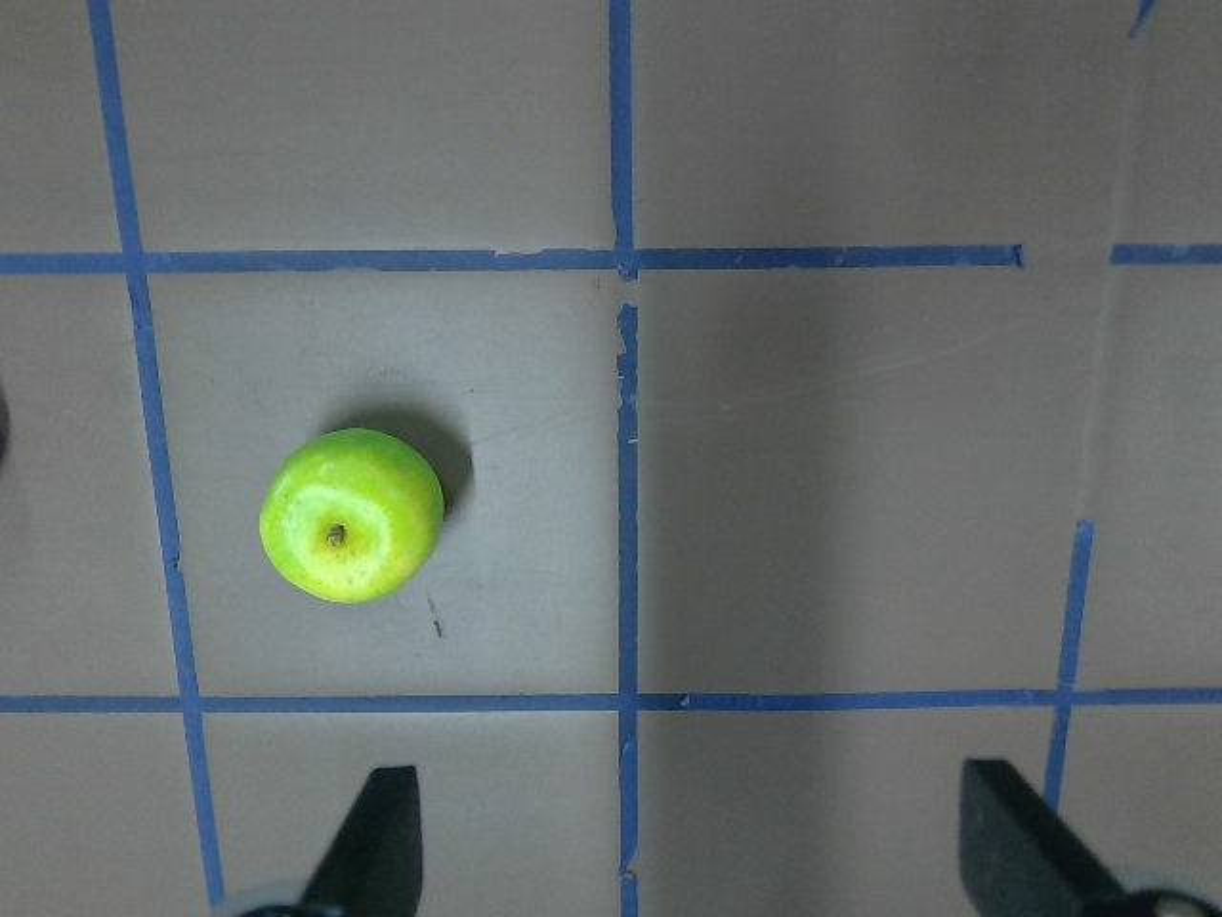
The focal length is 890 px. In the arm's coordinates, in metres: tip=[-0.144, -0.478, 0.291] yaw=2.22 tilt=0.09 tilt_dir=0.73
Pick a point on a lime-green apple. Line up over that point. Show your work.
Lime-green apple: pixel (350, 520)
Where the gripper would land: (639, 457)
Offset right in the image ≈ -0.131 m
Offset up in the image ≈ -0.014 m
Image right, in the arm's axes = (cos(yaw), sin(yaw)) = (cos(2.22), sin(2.22)) = (-0.605, 0.797)
Image up, in the arm's axes = (-sin(yaw), cos(yaw)) = (-0.797, -0.605)
Move = offset right × image right + offset up × image up = -0.131 × (-0.605, 0.797) + (-0.014) × (-0.797, -0.605) = (0.090, -0.096) m
New position = tip + move = (-0.144, -0.478) + (0.090, -0.096) = (-0.054, -0.574) m
Distance to move = √(0.090² + (-0.096)²) = 0.132 m
Lined up before the move (within 0.02 m)? 0.132 ≥ 0.02, so no
